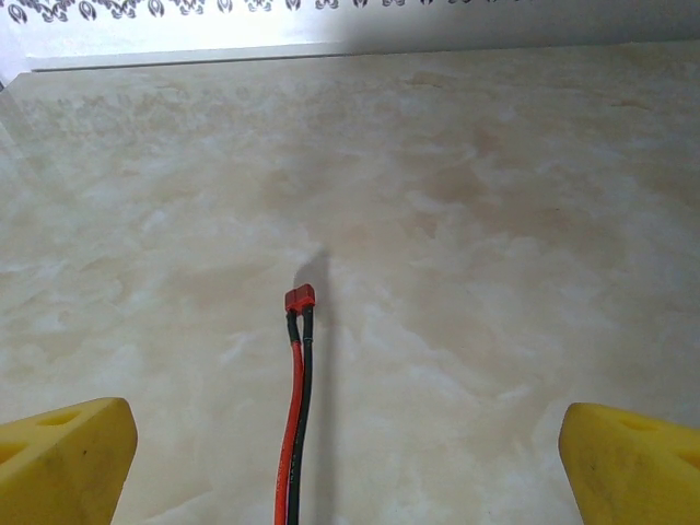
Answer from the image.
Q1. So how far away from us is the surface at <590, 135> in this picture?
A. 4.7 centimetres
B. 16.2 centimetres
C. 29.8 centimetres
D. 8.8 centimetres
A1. C. 29.8 centimetres

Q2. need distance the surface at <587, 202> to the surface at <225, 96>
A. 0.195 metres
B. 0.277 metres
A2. B. 0.277 metres

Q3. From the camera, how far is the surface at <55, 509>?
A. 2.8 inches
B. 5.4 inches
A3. A. 2.8 inches

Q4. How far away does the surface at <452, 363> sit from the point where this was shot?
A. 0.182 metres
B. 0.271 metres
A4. A. 0.182 metres

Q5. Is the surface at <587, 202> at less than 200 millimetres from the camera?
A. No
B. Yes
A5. A. No

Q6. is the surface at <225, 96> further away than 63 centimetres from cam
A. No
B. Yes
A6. A. No

